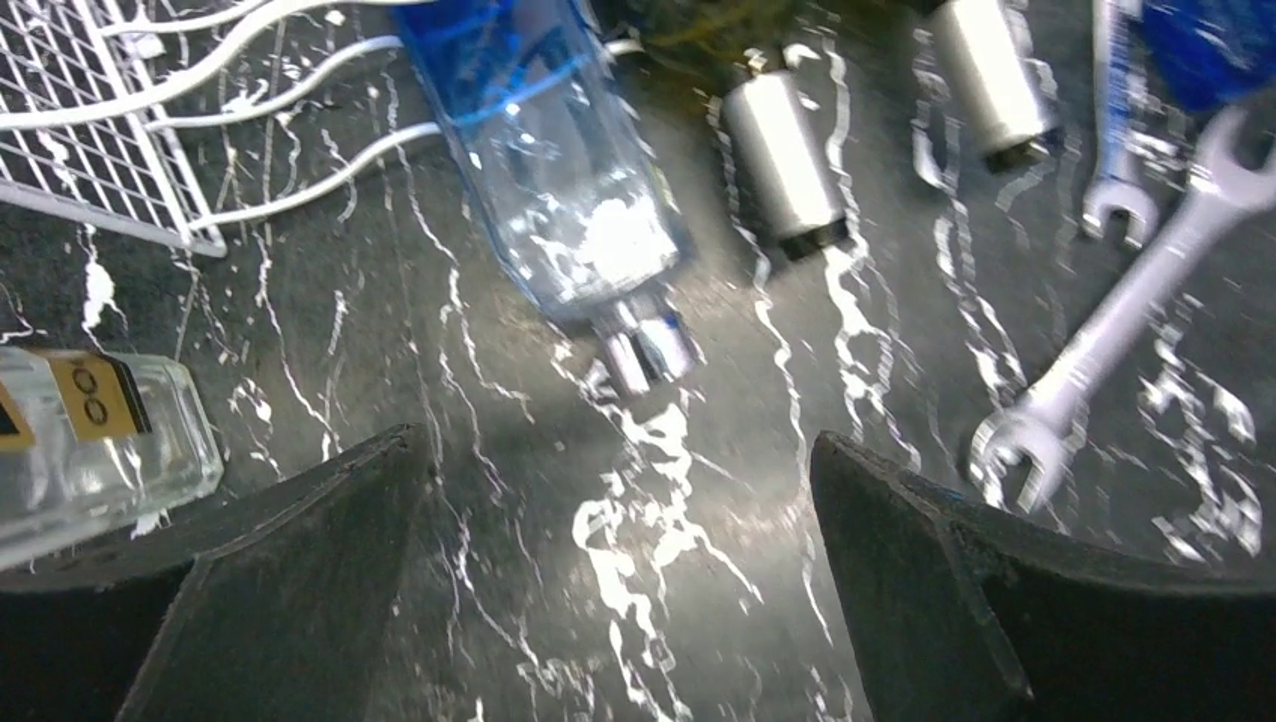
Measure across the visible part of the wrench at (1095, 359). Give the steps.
True size ≈ 17.7 cm
Edges: (1016, 464), (1240, 168)
Size in pixels = √((1240 − 1016)² + (464 − 168)²) = 371 px
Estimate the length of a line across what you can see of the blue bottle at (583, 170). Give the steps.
True size ≈ 6.0 cm
Edges: (482, 217), (643, 144)
Size in pixels = √((643 − 482)² + (217 − 144)²) = 177 px
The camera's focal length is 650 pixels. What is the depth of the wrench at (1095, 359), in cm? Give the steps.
Depth = focal length × true size / size in pixels = 650 × 17.7 / 371 = 31.0 cm
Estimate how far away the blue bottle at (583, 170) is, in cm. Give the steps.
Depth = focal length × true size / size in pixels = 650 × 6.0 / 177 = 22.0 cm
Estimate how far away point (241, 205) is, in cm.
27.5
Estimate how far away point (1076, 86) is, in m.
0.306
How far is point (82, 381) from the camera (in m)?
0.210
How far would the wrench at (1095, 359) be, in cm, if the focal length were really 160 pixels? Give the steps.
Depth = focal length × true size / size in pixels = 160 × 17.7 / 371 = 7.6 cm
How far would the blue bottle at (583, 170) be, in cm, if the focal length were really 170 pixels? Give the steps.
Depth = focal length × true size / size in pixels = 170 × 6.0 / 177 = 5.8 cm
